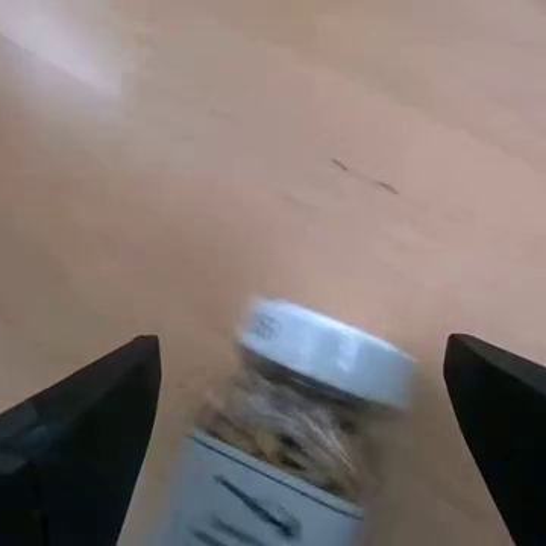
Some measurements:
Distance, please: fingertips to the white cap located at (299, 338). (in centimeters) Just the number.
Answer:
0.5
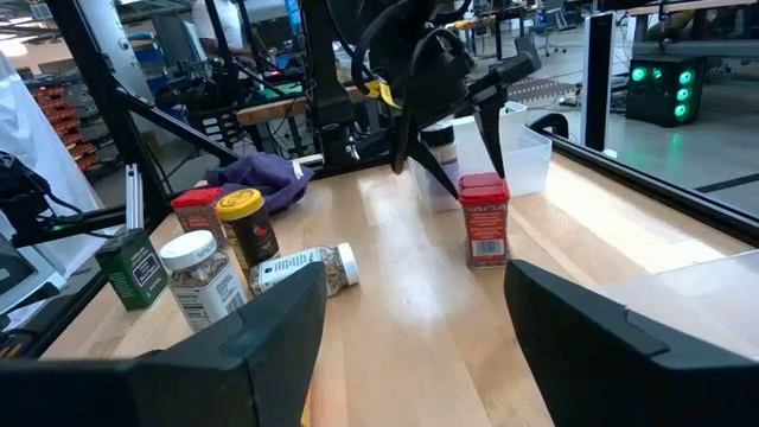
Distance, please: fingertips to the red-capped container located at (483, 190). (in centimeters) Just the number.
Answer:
29.1
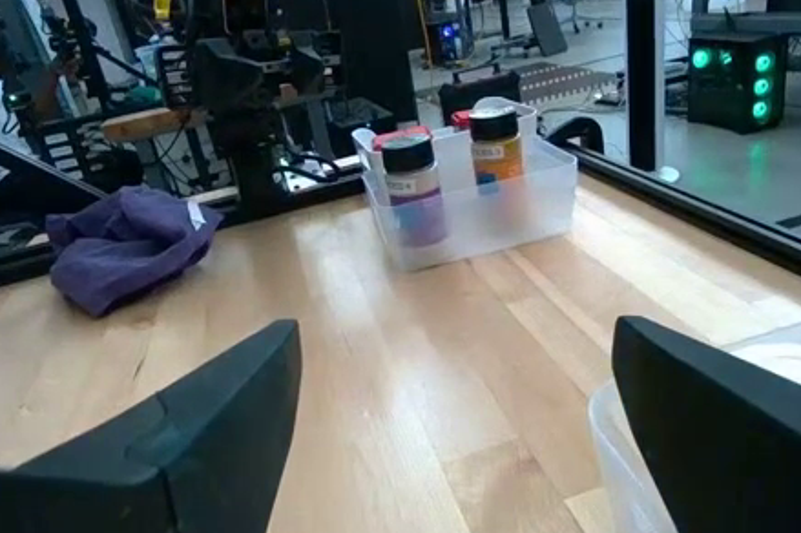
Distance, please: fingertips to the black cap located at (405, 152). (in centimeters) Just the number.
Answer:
40.7
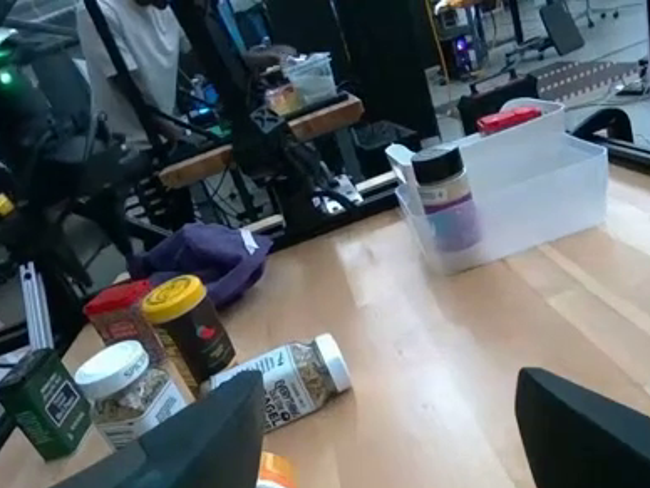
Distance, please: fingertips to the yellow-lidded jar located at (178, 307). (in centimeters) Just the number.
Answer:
32.6
